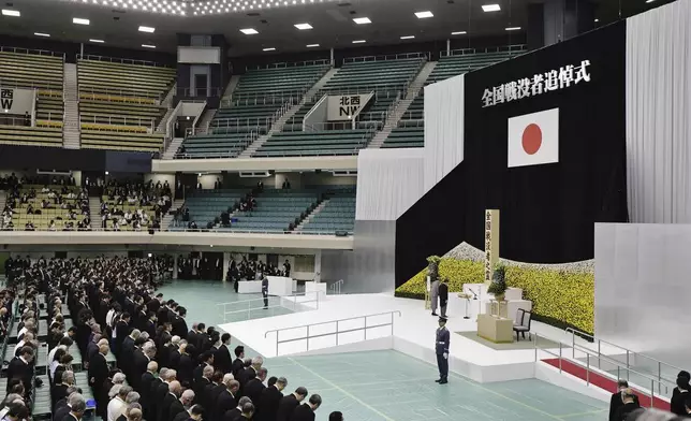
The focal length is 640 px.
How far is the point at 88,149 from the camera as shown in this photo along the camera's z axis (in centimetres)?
3378

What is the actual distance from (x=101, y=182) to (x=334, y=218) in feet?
50.5

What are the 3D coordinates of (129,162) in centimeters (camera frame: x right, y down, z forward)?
(-1154, -255, 3434)

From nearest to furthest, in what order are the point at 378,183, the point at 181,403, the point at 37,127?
the point at 181,403 → the point at 378,183 → the point at 37,127

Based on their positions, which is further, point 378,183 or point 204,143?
point 204,143

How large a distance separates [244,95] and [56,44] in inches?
519

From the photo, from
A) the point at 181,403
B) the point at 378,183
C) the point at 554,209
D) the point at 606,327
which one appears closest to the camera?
the point at 181,403

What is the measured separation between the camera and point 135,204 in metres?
36.0

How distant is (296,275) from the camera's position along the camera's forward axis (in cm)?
3359

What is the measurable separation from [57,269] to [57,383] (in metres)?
21.6

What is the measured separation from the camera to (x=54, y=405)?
9016 mm

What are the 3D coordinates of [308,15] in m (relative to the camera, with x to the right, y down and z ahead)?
(-2.02, -10.62, 35.09)

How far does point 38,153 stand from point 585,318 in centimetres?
2769

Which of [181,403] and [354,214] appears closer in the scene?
[181,403]

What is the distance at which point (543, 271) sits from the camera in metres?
19.3

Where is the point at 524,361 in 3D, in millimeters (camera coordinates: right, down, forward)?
(4057, 3424, 14609)

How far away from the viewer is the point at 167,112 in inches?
1603

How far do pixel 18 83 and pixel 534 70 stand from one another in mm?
32225

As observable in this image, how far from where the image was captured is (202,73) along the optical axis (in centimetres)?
4028

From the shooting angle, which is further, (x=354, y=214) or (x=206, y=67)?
(x=206, y=67)

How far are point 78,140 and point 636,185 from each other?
1182 inches

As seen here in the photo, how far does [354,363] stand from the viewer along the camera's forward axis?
51.5ft

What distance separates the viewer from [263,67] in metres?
45.3
